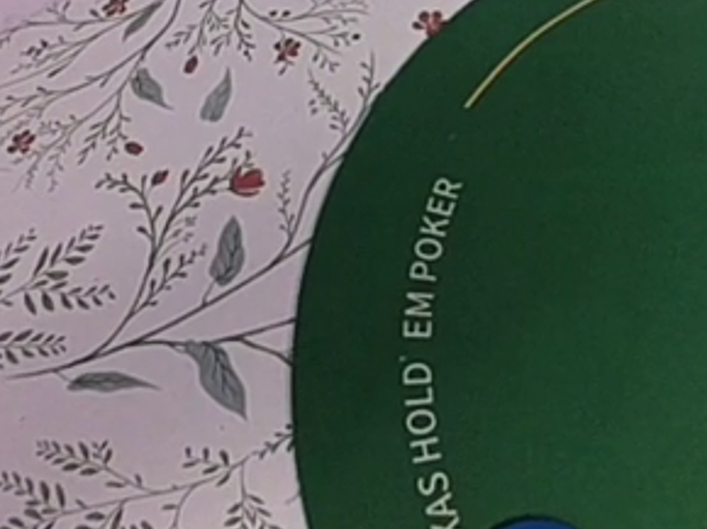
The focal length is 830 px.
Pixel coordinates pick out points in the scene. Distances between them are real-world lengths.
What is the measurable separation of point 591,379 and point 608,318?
1.01 inches

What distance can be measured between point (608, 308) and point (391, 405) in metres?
0.091

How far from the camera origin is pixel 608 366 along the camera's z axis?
11.77 inches

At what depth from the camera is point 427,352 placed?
314 mm

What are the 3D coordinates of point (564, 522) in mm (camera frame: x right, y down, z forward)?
(72, 93, 278)

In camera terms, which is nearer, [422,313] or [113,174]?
[422,313]

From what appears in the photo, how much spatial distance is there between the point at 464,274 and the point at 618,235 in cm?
6.4

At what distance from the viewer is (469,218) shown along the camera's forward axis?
0.336 m

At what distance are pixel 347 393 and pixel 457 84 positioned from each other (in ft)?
0.485

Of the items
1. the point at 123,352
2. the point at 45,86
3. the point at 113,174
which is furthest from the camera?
the point at 45,86

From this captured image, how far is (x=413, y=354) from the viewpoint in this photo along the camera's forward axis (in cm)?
31.5

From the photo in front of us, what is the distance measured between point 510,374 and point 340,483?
0.247 ft

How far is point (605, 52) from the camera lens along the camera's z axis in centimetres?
36.0

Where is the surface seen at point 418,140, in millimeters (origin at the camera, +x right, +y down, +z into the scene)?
(28, -54, 356)

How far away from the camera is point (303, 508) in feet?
0.974

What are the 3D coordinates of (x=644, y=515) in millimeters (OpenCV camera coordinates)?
(100, 91, 274)

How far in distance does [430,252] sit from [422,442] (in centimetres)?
7.7

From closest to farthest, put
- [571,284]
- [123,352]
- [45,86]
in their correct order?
[571,284], [123,352], [45,86]

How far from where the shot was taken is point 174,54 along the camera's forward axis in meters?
0.403

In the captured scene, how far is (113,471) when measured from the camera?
0.316m

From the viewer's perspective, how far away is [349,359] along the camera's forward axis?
0.318m

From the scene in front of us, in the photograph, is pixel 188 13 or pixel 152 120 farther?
pixel 188 13

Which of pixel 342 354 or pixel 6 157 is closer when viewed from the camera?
pixel 342 354
